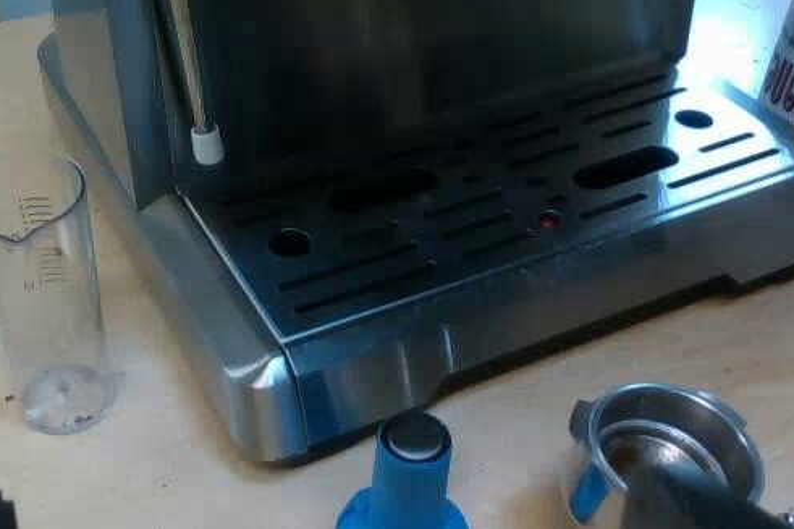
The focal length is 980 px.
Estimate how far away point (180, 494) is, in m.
0.398
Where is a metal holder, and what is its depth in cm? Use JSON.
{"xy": [667, 432], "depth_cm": 35.7}
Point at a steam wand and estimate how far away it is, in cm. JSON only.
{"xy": [193, 63], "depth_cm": 39.7}
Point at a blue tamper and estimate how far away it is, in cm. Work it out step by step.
Location: (403, 520)
Opposite edges: (342, 509), (461, 509)
Size in pixels = 461 - 342 = 119 px
Actual size ≈ 4.5 cm
Distance = focal length · actual size / size in pixels = 980 · 4.5 / 119 = 37.1 cm
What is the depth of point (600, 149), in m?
0.473
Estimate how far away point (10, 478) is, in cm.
40.5
